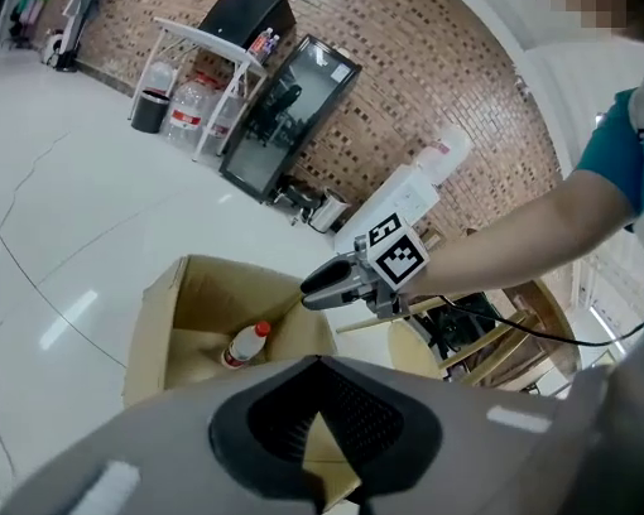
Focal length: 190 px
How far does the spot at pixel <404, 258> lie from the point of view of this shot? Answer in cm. Roughly 22.8 cm
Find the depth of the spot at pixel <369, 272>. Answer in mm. Roughly 258 mm
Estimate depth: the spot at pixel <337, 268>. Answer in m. Roughly 0.291 m
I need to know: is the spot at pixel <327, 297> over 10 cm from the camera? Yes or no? Yes
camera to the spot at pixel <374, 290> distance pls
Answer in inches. Roughly 10.2 in
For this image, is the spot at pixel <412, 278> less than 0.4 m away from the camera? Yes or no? Yes
